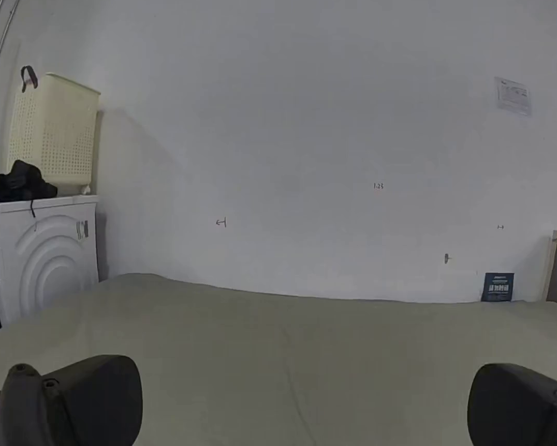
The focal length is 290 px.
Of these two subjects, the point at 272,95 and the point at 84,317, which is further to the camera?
the point at 272,95

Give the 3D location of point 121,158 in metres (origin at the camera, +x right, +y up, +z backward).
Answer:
(-0.770, 0.310, -1.290)

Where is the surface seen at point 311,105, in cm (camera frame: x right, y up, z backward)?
(13.1, 48.3, -114.2)

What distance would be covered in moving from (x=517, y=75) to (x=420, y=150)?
706 millimetres

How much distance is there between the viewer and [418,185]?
111.2cm

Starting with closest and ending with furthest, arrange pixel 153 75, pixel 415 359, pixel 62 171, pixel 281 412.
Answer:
1. pixel 281 412
2. pixel 415 359
3. pixel 62 171
4. pixel 153 75

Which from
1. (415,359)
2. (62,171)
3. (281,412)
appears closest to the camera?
(281,412)

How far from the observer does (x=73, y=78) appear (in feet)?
4.30

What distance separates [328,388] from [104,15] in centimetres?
205.6

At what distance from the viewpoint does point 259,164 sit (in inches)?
47.08

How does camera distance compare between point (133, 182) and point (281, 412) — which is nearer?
point (281, 412)

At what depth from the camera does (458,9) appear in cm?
98.4

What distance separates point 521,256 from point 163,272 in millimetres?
1699

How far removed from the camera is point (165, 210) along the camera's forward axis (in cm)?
127.6

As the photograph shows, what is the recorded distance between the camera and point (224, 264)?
49.48 inches

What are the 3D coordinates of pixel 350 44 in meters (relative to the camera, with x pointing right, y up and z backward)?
(0.295, 0.773, -1.091)

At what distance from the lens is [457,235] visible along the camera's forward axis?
3.629ft

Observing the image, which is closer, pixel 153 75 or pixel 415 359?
pixel 415 359

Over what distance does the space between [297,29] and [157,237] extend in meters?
1.13

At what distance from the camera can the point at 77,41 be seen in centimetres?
129.2

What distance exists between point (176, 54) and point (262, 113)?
1.809 feet

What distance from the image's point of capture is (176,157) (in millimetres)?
1247
